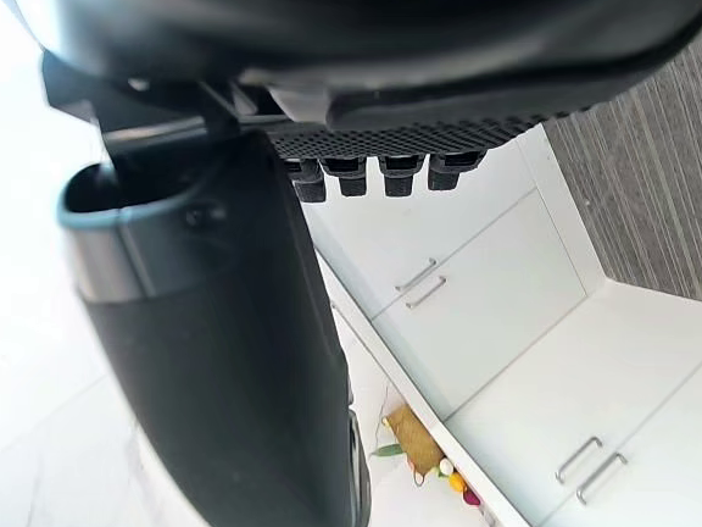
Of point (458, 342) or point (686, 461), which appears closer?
point (686, 461)

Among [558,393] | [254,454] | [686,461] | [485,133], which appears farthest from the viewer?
[558,393]

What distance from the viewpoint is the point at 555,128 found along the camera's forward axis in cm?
102.3

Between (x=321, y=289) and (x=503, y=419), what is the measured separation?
3.720 ft

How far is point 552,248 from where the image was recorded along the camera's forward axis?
1.087 m

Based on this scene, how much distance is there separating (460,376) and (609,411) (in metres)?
0.366

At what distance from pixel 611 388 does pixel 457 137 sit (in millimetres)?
1102

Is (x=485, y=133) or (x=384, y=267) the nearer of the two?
(x=485, y=133)

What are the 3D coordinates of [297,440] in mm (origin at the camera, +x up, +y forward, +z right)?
(-29, 61, -9)

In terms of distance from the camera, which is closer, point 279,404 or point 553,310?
point 279,404

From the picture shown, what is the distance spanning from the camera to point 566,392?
0.981 metres

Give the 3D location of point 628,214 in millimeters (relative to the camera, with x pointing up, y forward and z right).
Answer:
(137, 995, 767)

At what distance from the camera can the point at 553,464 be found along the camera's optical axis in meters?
0.853

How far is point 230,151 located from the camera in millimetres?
55

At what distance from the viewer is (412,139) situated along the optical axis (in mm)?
89

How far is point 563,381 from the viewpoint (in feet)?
3.327

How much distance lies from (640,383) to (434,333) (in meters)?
0.510

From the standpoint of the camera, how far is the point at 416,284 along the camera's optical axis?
980 mm

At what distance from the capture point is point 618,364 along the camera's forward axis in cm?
95.6

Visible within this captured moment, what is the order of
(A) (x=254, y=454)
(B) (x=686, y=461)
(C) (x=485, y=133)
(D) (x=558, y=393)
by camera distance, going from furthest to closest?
(D) (x=558, y=393) → (B) (x=686, y=461) → (C) (x=485, y=133) → (A) (x=254, y=454)

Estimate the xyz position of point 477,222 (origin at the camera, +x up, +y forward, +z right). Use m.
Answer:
(0.113, 1.008, 0.347)

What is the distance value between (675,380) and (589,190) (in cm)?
54.2

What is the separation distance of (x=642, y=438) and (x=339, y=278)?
30.12 inches
